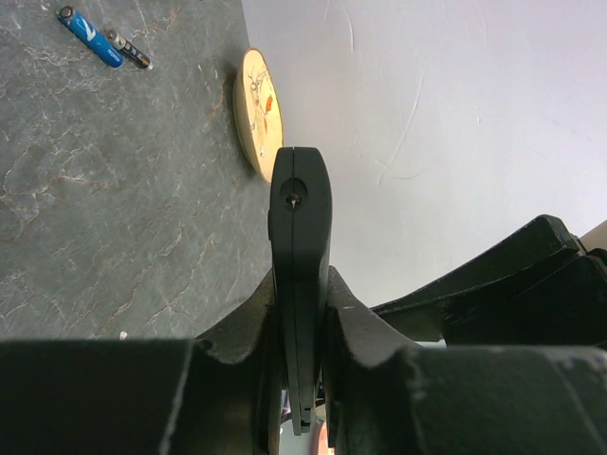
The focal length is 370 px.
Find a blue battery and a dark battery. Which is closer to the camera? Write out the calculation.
Blue battery: pixel (70, 18), depth ≈ 20.9 cm
Dark battery: pixel (119, 42), depth ≈ 24.9 cm
Comparison: 20.9 < 24.9
Closer: blue battery
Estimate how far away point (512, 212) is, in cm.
69.4
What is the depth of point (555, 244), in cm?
16.4
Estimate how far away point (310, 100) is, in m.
0.652
